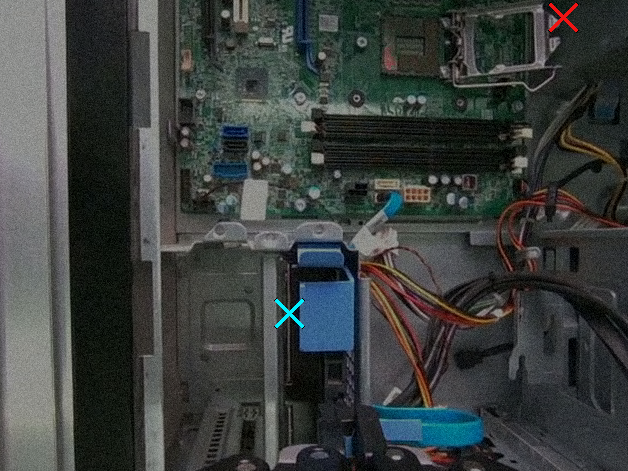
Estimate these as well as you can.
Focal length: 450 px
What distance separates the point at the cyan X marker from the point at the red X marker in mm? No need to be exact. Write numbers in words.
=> Two hundred seventy-six millimetres
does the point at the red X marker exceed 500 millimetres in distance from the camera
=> No
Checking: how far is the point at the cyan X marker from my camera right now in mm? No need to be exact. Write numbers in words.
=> One hundred sixty-seven millimetres
